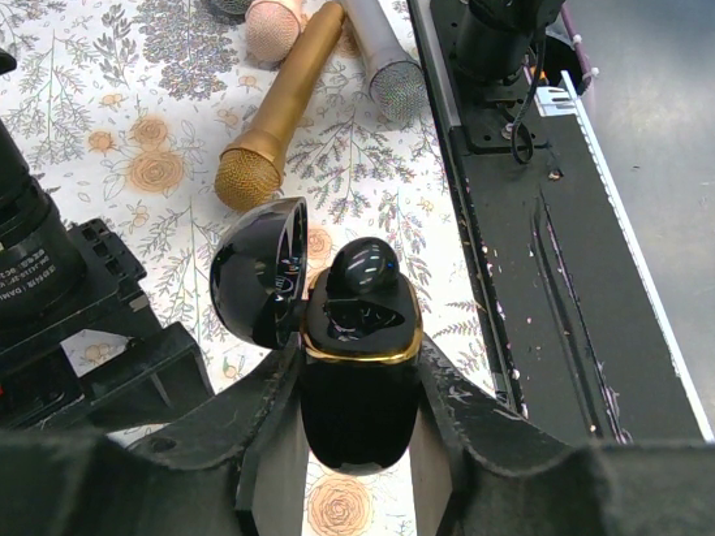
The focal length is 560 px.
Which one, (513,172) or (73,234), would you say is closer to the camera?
(73,234)

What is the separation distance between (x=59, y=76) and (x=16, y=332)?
1.088 ft

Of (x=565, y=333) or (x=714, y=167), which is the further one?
(x=714, y=167)

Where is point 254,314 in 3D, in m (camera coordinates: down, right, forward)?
(0.008, -0.018, 0.096)

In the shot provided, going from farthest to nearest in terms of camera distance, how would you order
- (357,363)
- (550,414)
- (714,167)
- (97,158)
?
(714,167) > (97,158) > (550,414) > (357,363)

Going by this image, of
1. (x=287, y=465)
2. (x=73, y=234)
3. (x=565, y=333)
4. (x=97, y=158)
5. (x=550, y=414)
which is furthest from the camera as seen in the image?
(x=97, y=158)

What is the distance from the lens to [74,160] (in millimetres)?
448

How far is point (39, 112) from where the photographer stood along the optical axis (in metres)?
0.468

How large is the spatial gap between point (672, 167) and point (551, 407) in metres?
0.257

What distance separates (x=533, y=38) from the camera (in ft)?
1.478

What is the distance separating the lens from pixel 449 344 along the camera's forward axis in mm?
397

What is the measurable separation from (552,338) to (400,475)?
0.389 meters

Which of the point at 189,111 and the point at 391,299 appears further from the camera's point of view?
the point at 189,111

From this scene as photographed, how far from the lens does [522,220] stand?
44.9 centimetres

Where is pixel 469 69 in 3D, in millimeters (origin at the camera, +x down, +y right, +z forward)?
(-178, 100, 500)

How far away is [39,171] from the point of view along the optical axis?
44.1 centimetres

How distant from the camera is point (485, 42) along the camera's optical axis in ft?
1.544

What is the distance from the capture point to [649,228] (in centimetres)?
45.4

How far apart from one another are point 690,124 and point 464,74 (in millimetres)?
216

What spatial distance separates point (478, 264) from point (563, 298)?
0.225ft

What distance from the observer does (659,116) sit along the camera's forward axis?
1.683ft

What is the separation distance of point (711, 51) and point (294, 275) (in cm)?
63.0

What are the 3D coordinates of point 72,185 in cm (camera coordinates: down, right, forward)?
(-6.4, -22.1, 43.7)
